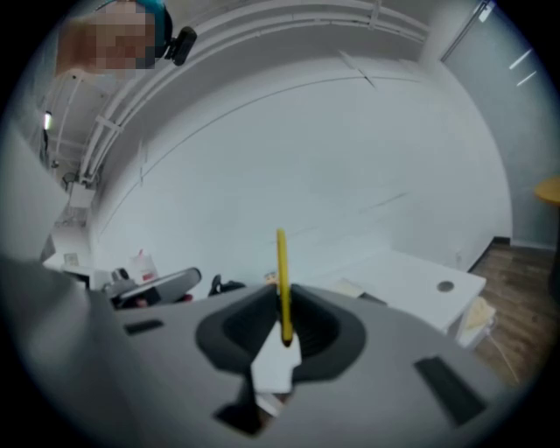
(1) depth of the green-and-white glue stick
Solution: No green-and-white glue stick in this image
(2) Guess how far the thin yellow stick is from the lens.
Solution: About 4.5 inches
